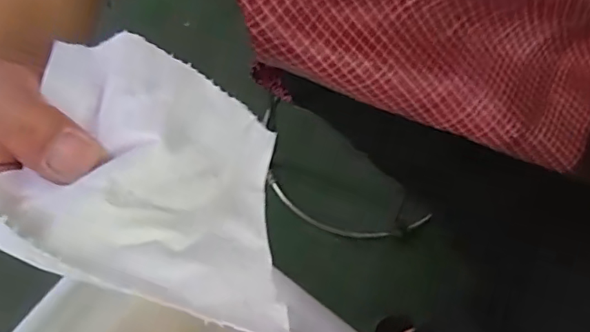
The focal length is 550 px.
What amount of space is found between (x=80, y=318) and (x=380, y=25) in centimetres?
55.2

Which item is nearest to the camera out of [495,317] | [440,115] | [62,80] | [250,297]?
[250,297]

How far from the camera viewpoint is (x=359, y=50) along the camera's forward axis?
31.2 centimetres

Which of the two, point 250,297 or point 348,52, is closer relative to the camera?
point 250,297

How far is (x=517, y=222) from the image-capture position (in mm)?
516

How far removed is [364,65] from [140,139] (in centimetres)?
15.7

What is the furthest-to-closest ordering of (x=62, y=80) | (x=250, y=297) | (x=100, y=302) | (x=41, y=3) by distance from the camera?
(x=100, y=302), (x=41, y=3), (x=62, y=80), (x=250, y=297)

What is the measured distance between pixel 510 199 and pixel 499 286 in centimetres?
8.1

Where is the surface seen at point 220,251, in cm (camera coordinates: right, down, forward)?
(-2.8, 3.2, 20.7)

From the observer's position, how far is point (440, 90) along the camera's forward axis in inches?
13.47

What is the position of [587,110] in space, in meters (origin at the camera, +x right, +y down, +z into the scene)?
(0.209, -0.040, 0.399)

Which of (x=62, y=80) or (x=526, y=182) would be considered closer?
(x=62, y=80)

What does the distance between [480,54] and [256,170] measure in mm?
179

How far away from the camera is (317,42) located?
0.983ft

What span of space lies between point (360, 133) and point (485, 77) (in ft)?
0.586

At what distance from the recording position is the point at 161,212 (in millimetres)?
196

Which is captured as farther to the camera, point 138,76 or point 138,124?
point 138,76

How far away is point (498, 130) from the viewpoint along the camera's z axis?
14.49 inches

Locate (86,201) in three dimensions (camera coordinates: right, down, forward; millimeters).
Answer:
(-67, 11, 174)

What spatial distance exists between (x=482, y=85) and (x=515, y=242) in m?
0.215

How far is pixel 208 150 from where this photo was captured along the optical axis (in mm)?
236

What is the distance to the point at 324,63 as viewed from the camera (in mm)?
306

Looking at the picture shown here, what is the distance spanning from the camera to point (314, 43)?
298mm
